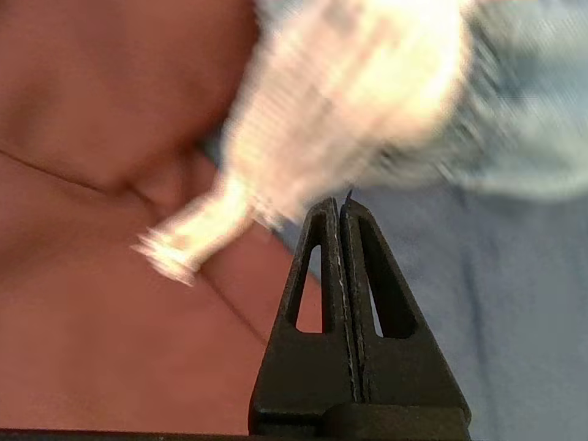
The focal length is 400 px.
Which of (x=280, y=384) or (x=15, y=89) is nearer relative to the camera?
(x=280, y=384)

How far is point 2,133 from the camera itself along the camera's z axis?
156 mm

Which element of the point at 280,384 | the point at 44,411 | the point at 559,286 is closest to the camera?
the point at 280,384

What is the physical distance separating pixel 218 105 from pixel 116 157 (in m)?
0.05

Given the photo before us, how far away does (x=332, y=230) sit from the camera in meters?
0.11

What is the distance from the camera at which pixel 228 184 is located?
0.17 m

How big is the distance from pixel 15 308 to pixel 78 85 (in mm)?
92

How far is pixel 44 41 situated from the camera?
16.6 cm

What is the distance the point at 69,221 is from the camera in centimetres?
15.9

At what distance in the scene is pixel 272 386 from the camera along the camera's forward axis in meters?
0.07

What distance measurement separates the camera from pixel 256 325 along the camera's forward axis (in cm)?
18.0

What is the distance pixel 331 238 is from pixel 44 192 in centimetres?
11.9

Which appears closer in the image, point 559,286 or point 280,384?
point 280,384

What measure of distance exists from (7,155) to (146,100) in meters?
0.06

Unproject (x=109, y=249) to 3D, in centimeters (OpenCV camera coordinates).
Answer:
(-7.5, 1.2, 16.3)

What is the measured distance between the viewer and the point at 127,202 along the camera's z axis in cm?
16.7

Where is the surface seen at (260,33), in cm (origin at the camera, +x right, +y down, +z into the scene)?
(-1.5, -8.7, 18.6)
